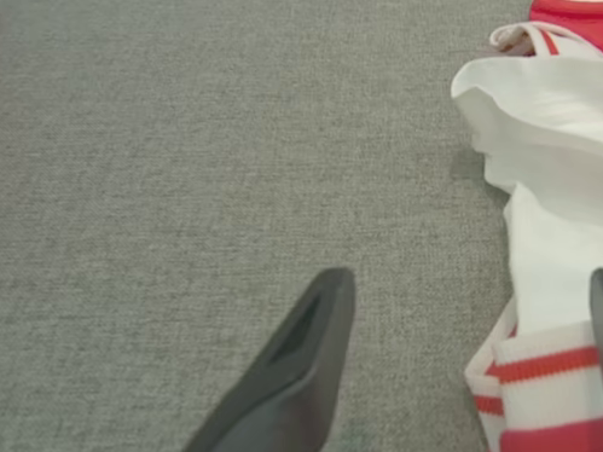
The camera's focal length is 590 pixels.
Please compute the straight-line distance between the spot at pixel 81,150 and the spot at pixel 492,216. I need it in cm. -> About 14 centimetres apart.
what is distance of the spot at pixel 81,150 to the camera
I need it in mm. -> Somewhere near 219 millimetres.
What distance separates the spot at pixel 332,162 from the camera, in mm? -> Depth: 194 millimetres.
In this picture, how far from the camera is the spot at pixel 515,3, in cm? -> 26 centimetres, roughly.
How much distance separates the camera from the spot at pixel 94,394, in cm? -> I'd say 15 centimetres.
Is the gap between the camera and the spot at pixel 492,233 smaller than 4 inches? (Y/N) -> N
